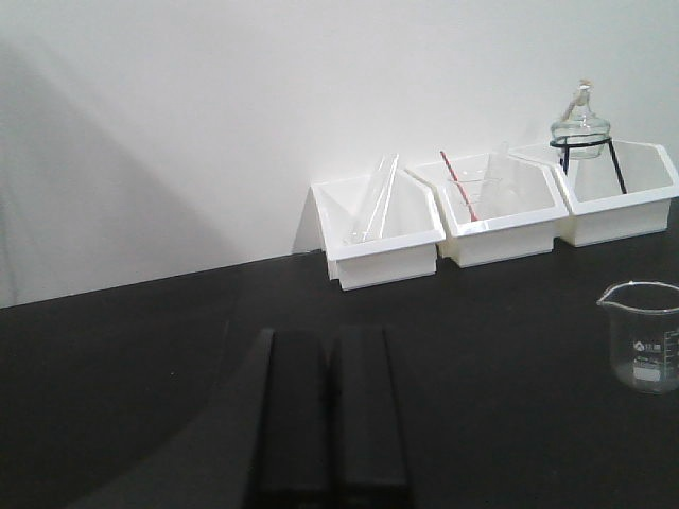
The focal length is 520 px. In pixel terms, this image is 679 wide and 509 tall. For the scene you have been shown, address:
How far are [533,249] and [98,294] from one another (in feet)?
2.18

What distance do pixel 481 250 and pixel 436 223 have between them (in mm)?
77

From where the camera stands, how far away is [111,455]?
44.5cm

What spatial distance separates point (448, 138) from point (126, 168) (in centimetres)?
52.1

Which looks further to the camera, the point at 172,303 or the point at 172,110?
the point at 172,110

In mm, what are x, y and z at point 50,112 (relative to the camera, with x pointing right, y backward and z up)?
(-419, -798, 179)

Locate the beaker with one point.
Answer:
[644,339]

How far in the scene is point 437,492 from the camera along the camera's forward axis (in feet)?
0.23

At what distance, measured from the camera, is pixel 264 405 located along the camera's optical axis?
8.7 centimetres

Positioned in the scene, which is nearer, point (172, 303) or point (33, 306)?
point (172, 303)

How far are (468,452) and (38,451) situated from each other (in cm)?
36.9

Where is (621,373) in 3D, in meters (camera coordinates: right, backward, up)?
(0.232, -0.419, -0.113)

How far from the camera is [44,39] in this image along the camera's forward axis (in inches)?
30.35

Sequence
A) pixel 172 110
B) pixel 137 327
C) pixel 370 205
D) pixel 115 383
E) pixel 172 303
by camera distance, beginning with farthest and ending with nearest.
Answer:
1. pixel 370 205
2. pixel 172 110
3. pixel 172 303
4. pixel 137 327
5. pixel 115 383

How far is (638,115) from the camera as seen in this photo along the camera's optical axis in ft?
2.96

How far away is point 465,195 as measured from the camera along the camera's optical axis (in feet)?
2.82

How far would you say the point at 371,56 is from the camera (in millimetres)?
825

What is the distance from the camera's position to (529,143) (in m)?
0.89
